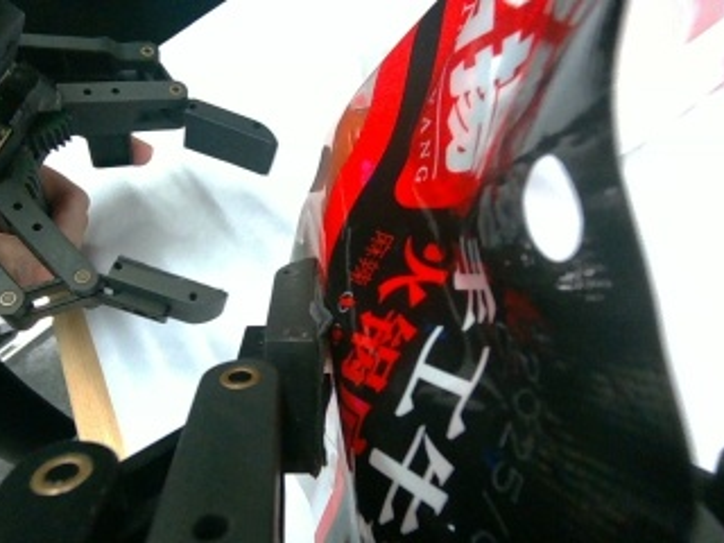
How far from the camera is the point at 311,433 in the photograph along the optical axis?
8.1 centimetres

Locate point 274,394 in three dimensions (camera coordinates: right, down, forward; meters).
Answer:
(-0.012, 0.017, 0.068)

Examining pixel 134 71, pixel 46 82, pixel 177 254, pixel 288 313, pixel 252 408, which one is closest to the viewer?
pixel 252 408

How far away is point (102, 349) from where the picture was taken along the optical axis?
229 mm

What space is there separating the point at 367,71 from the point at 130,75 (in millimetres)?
129

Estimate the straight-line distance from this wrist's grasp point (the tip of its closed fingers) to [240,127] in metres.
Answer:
0.12

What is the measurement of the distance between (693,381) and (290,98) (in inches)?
9.16

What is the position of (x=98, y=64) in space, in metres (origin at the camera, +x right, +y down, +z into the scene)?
(-0.108, -0.085, 0.193)

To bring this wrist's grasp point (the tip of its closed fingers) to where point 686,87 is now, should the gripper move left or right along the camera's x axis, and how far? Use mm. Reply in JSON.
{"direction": "right", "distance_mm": 117}

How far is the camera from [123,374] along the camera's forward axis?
0.22m

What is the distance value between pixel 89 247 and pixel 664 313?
0.27 metres

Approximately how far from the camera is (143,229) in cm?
26.2

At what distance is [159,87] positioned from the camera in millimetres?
186

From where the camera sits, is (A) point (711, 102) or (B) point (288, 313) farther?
(A) point (711, 102)

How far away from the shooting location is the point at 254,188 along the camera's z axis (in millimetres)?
255

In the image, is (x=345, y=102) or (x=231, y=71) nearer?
(x=345, y=102)

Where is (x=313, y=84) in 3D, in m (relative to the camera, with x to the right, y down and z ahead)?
(-0.029, -0.108, 0.284)

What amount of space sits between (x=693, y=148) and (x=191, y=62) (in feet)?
0.98

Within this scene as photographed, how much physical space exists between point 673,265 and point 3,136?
0.24 meters

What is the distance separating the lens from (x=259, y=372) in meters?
0.07

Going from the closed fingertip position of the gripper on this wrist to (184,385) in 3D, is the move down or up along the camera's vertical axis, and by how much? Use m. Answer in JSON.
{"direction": "down", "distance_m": 0.043}

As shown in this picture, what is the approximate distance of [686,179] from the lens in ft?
0.63

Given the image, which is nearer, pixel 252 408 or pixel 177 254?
pixel 252 408

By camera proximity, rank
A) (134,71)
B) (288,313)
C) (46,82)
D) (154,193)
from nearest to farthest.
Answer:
(288,313), (46,82), (134,71), (154,193)

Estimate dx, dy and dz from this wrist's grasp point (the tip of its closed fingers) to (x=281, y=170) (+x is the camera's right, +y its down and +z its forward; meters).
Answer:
(-0.042, -0.059, 0.143)

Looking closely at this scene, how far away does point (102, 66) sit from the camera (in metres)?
0.19

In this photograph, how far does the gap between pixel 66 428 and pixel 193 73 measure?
0.36 meters
